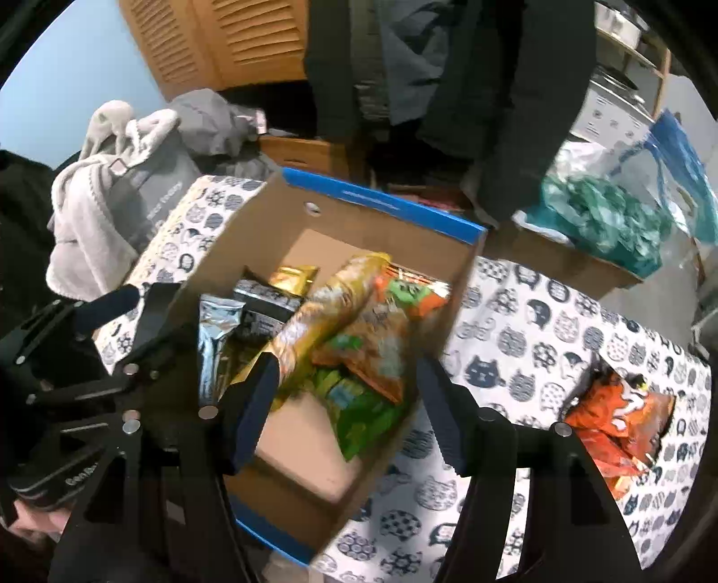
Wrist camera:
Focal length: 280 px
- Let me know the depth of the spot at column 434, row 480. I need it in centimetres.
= 21.1
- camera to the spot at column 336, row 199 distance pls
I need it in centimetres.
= 28.4
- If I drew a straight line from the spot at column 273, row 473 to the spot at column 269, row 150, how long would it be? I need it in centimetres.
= 89.7
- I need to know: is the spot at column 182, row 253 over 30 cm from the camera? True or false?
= True
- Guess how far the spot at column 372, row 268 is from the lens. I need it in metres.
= 0.290
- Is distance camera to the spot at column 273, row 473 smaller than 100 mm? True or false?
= False
